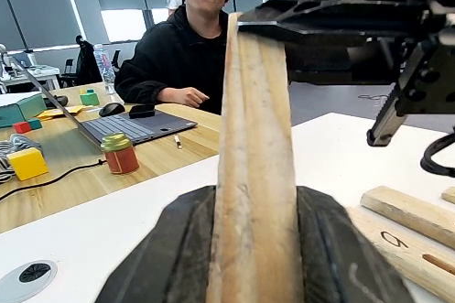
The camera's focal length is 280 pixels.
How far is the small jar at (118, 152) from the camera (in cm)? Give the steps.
Real size ~ 7.6 cm
Edge pixels: (111, 134), (127, 172)
Apparent size = sqrt((127 - 111)**2 + (172 - 134)**2) = 41 px
Distance = focal length * real size / apparent size = 280 * 7.6 / 41 = 51.9 cm
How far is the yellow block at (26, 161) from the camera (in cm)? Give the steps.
Real size ~ 5.6 cm
Edge pixels: (23, 150), (32, 177)
Apparent size = sqrt((32 - 23)**2 + (177 - 150)**2) = 28 px
Distance = focal length * real size / apparent size = 280 * 5.6 / 28 = 56.0 cm
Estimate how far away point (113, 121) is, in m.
0.843
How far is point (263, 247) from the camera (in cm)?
8.1
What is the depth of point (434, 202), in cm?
34.5
